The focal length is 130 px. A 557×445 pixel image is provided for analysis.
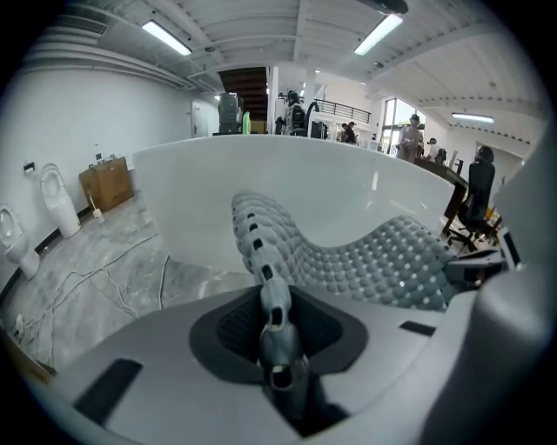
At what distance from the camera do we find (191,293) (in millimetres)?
487

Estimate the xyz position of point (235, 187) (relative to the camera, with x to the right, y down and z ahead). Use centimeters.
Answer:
(-14.0, -11.3, 41.0)

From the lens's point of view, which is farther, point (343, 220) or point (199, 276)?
point (199, 276)

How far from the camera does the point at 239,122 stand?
9.743ft

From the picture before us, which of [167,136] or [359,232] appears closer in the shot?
[359,232]

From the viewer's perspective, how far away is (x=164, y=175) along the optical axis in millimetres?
397

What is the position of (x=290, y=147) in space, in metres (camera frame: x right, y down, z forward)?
(0.033, -0.210, 0.338)

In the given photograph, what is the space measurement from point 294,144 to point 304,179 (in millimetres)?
105

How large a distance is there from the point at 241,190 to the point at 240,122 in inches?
150.30

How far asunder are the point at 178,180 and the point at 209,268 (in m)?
0.441

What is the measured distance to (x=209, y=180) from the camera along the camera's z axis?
0.403m

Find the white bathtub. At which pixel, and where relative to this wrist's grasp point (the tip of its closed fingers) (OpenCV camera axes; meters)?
[348,195], offset (0.224, -0.139, 0.288)

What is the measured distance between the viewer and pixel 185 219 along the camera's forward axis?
0.489 meters

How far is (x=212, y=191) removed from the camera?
422 millimetres

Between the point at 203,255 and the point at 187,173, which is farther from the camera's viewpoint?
the point at 203,255

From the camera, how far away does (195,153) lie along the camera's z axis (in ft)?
1.167

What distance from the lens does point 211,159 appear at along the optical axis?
366 millimetres

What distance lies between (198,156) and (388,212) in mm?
702
